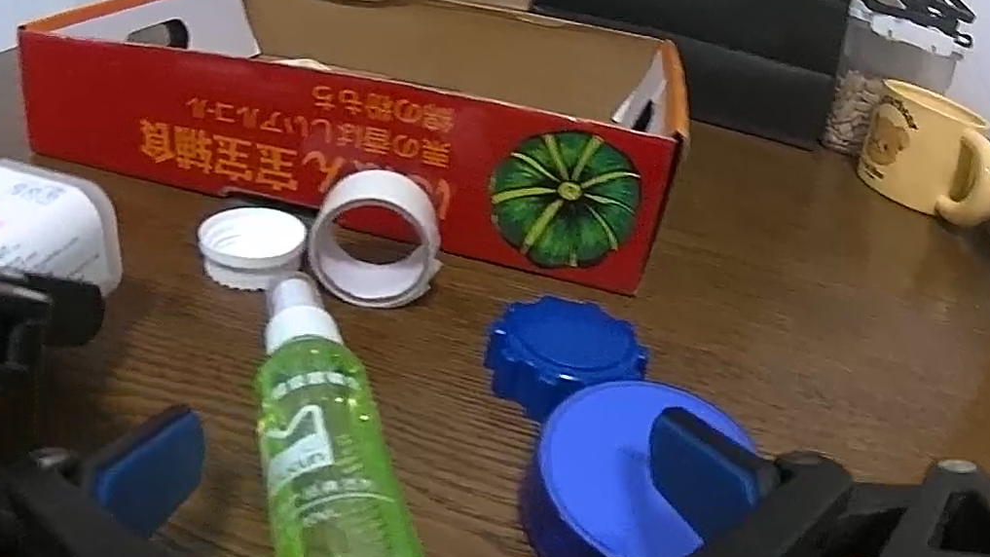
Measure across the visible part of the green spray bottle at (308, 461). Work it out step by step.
Actual size ≈ 2.9 cm
Opposite edges: (265, 476), (383, 438)
Size in the image = sqrt((383 - 265)^2 + (476 - 438)^2) = 124 px
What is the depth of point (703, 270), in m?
0.329
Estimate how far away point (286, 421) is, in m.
0.169
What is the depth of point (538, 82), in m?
0.495
